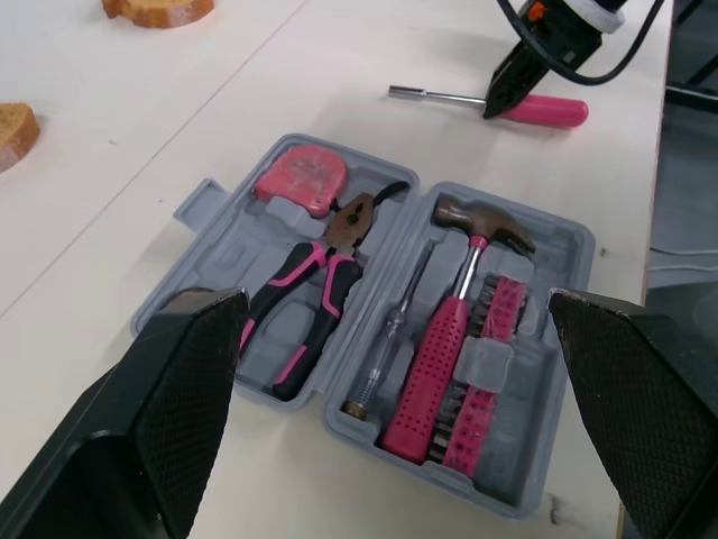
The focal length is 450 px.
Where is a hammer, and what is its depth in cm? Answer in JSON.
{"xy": [407, 437], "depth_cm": 23.7}
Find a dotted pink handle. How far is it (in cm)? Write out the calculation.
Pixel: (536, 109)
Edge pixels: (515, 107), (587, 116)
Size in the image = sqrt((587 - 515)^2 + (116 - 107)^2) = 73 px
Physical size: about 6.2 cm
Distance = focal length * physical size / size in the image = 450 * 6.2 / 73 = 38.2 cm
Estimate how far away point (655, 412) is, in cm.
6.7
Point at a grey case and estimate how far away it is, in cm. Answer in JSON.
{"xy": [248, 235], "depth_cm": 31.8}
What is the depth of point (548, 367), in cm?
26.5
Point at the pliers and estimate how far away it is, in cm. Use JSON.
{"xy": [350, 225], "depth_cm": 31.7}
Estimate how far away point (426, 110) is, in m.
0.412
